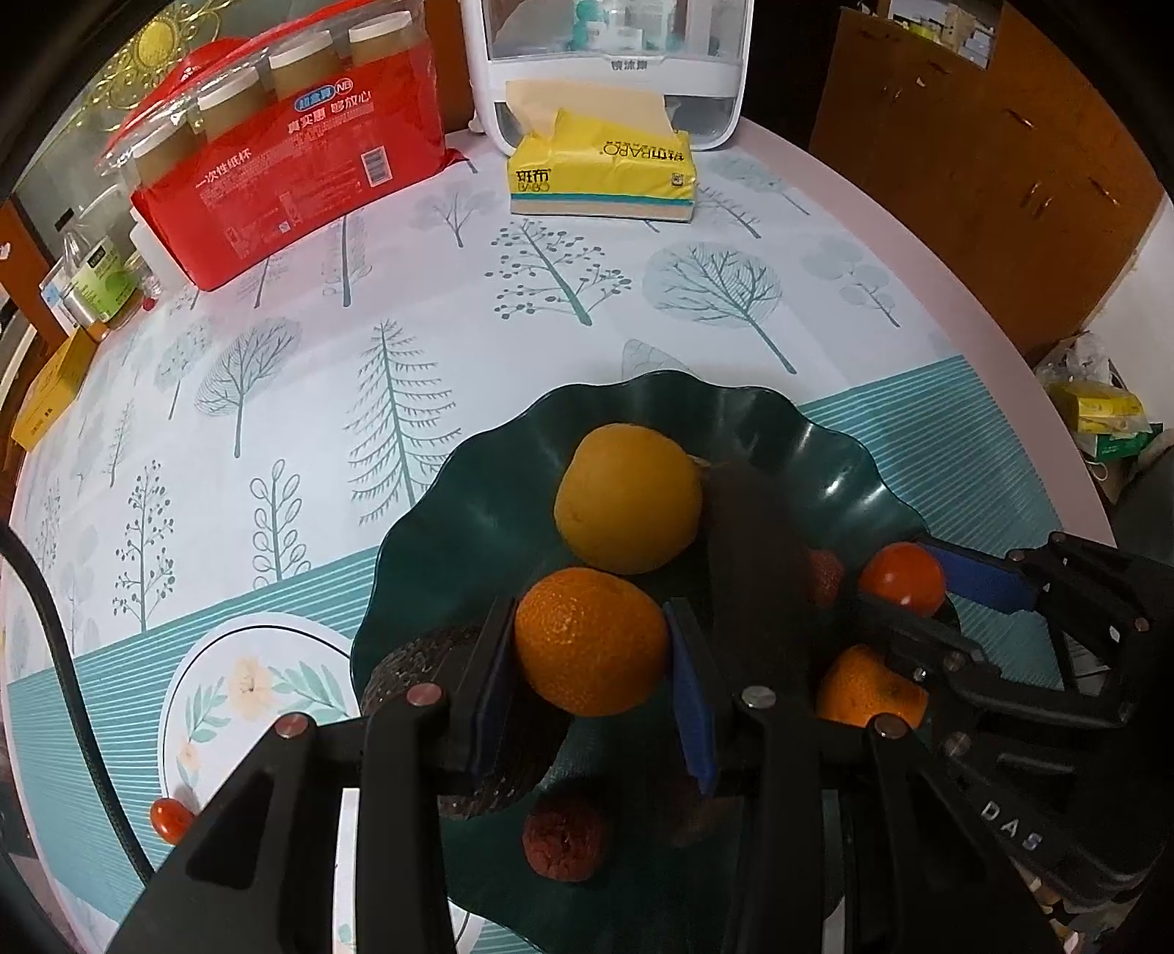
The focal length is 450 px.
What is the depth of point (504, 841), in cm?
12.7
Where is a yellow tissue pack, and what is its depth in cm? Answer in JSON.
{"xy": [602, 175], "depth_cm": 25.5}
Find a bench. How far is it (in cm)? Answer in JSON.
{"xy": [308, 352], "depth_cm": 24.2}
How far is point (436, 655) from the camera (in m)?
0.118
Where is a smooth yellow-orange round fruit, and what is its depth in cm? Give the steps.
Location: (628, 500)
Opposite edges: (562, 479), (699, 522)
Span in the image = √((699 - 562)² + (522 - 479)²) = 144 px
Actual span ≈ 4.8 cm
Depth = focal length × actual span / span in the image = 450 × 4.8 / 144 = 15.0 cm
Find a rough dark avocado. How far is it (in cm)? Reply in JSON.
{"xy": [530, 757], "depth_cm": 11.7}
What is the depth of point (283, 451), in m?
0.211
